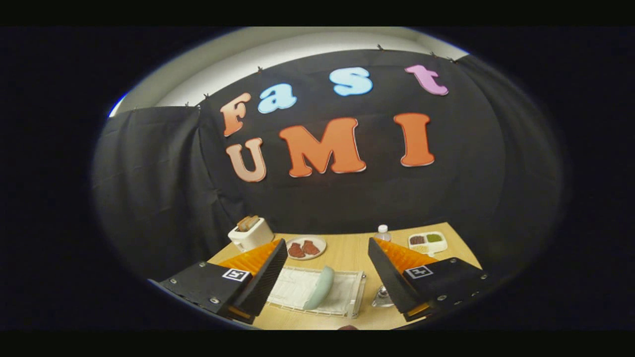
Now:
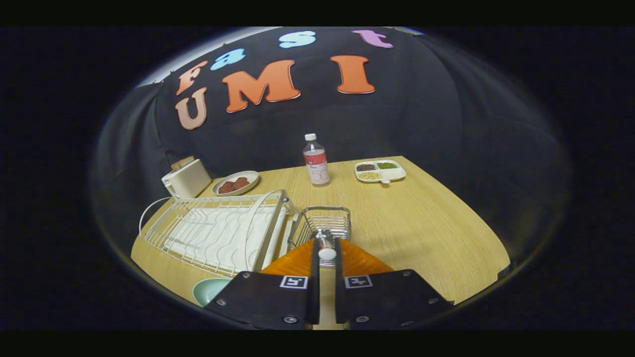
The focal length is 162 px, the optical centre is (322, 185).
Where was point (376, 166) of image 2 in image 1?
[425, 239]
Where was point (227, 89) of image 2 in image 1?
[288, 147]
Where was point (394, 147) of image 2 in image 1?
[441, 213]
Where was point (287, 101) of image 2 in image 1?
[353, 174]
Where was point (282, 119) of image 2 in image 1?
[347, 190]
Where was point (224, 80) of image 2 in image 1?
[282, 134]
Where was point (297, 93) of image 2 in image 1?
[363, 165]
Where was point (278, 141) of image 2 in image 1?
[341, 208]
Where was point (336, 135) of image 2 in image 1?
[396, 207]
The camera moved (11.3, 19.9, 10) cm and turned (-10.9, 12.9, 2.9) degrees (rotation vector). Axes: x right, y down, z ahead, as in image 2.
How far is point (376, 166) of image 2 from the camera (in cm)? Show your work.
Same point in image 1: (425, 239)
Lens distortion: too large to triangulate
Depth by eye ≈ 54.9 cm
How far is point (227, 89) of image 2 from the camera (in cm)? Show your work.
Same point in image 1: (288, 147)
Lens distortion: too large to triangulate
Depth by eye ≈ 51.4 cm
